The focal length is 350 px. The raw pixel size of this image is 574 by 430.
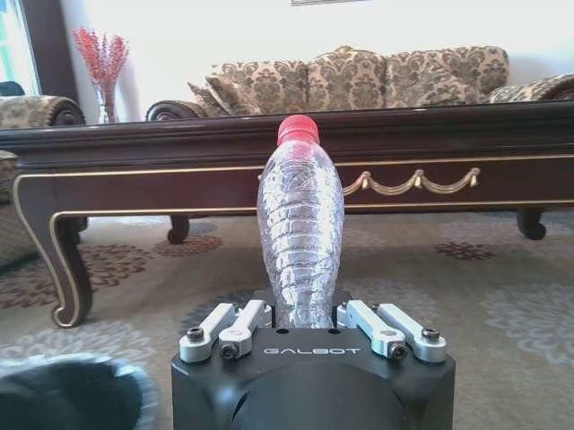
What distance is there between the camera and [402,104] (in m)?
2.248

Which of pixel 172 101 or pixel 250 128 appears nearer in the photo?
pixel 250 128

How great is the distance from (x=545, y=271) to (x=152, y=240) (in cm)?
155.0

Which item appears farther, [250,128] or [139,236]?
[139,236]

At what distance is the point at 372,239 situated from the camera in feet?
4.965

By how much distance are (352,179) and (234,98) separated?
1.457 metres

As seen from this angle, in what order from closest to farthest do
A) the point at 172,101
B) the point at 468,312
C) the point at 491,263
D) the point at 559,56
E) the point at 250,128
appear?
the point at 250,128
the point at 468,312
the point at 491,263
the point at 172,101
the point at 559,56

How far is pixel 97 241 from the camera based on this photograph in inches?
65.81

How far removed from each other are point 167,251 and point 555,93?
6.345 ft

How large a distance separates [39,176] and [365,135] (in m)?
0.750

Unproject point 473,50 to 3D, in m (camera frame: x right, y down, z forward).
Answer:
(1.235, -1.078, 2.245)

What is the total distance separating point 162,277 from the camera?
4.028ft

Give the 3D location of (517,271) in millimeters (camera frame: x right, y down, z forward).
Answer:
(758, 177, 1125)

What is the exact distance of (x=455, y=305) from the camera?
0.937 metres

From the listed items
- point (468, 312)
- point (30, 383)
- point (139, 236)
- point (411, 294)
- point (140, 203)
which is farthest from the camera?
point (139, 236)

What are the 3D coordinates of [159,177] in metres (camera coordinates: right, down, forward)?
(-0.277, -0.089, 0.790)

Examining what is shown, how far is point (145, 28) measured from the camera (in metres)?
2.705

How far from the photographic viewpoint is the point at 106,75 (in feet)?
8.802

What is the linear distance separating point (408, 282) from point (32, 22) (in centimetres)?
299.2

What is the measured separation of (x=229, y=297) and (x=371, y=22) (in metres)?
2.356

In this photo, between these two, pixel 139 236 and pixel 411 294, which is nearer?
pixel 411 294

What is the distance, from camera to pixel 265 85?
7.861ft

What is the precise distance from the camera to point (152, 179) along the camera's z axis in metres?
0.793
